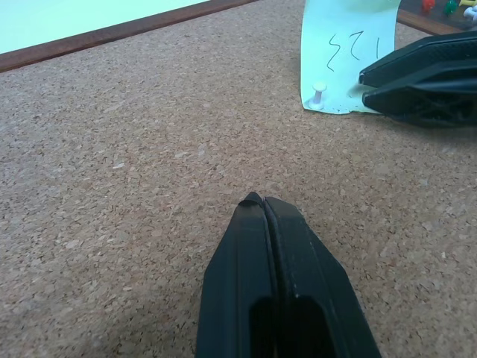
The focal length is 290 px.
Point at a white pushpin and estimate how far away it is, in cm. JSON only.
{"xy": [315, 104], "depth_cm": 14.5}
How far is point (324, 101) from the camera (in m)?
0.15
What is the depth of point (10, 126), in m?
0.13
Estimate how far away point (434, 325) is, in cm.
8.2
